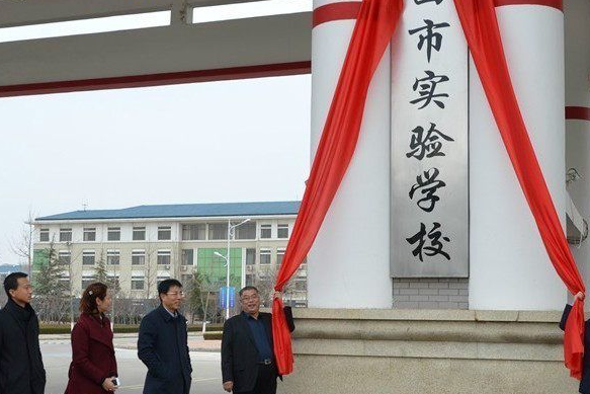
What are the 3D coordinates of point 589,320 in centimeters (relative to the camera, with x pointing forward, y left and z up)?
(599, -196, -82)

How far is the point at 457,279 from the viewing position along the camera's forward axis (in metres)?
6.39

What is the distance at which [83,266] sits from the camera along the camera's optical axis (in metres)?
60.9

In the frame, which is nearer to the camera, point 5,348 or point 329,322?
point 5,348

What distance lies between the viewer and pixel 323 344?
6.51m

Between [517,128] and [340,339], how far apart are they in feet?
6.40

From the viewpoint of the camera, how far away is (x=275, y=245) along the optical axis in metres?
57.9

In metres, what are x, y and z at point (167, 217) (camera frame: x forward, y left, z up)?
(61.55, 8.84, -1.41)

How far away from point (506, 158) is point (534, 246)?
0.65 metres

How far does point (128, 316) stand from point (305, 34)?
38306mm

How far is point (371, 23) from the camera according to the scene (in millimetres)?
6674

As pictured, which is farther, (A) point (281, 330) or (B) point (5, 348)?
(A) point (281, 330)

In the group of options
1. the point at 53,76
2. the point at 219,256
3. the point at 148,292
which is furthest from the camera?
the point at 219,256

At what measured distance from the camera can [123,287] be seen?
197ft

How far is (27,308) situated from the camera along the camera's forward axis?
5316 mm

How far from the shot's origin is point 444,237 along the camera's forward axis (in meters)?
6.40

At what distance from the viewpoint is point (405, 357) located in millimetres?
6321

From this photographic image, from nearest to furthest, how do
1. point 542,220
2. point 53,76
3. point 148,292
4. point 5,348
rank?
point 5,348 → point 542,220 → point 53,76 → point 148,292

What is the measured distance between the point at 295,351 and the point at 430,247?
1251mm

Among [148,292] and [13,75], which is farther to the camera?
[148,292]

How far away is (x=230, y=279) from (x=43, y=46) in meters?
47.9

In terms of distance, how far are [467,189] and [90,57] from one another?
5951mm

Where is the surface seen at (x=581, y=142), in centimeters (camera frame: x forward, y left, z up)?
(1035, -329, 63)
